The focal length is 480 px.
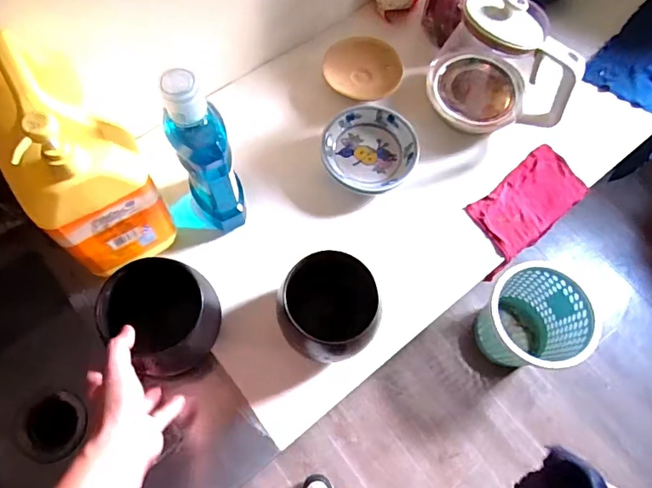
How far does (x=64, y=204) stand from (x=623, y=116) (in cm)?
89.3

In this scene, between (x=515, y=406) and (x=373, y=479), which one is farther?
(x=515, y=406)

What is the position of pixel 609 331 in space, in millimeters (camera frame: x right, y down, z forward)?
(991, 305, 1678)

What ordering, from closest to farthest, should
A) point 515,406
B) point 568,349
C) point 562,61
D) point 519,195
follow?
point 562,61 < point 519,195 < point 568,349 < point 515,406

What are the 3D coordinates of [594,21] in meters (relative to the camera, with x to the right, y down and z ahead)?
(0.515, -0.427, 0.922)

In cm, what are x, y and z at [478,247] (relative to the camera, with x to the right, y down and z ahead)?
(23.2, 0.6, 73.0)

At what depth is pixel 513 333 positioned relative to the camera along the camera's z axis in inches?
61.37

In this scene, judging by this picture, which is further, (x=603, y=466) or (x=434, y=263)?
(x=603, y=466)

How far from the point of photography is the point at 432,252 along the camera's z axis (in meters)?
0.74

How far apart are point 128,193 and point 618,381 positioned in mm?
1668

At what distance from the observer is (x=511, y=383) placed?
4.981ft

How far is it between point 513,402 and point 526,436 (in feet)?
0.33

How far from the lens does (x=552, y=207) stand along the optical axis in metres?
0.75

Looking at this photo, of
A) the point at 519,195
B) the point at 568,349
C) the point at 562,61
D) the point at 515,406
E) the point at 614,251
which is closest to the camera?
the point at 562,61

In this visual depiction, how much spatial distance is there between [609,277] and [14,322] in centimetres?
180.2

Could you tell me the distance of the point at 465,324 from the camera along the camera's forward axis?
1.55m

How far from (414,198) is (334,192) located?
12.5 centimetres

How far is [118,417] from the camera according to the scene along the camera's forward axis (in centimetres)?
44.6

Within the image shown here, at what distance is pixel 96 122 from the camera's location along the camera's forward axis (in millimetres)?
508

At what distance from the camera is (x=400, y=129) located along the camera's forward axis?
0.75 meters

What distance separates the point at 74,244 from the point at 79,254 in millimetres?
27

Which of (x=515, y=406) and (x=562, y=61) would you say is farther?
(x=515, y=406)

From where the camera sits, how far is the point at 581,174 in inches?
32.03
